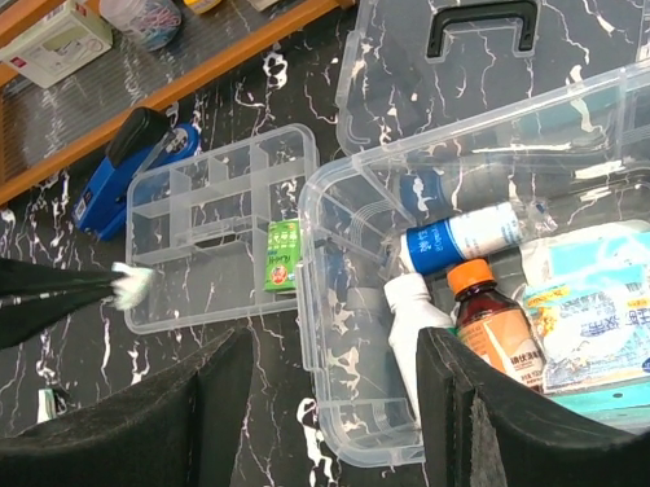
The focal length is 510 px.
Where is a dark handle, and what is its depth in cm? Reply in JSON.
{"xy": [522, 9], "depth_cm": 36.6}
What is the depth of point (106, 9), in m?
0.494
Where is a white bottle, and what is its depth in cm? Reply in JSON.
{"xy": [407, 294], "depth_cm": 34.9}
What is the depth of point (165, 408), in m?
0.084
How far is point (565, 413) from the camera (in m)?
0.083
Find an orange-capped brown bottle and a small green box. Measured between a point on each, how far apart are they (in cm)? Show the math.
Orange-capped brown bottle: pixel (493, 329), depth ≈ 31.2 cm
Small green box: pixel (284, 232), depth ≈ 41.2 cm
Gap across the image ≈ 15.9 cm
Depth gap = 41.2 − 31.2 = 10.0 cm
Distance = √(gap across the image² + depth gap²) = √(15.9² + 10.0²) = 18.8 cm
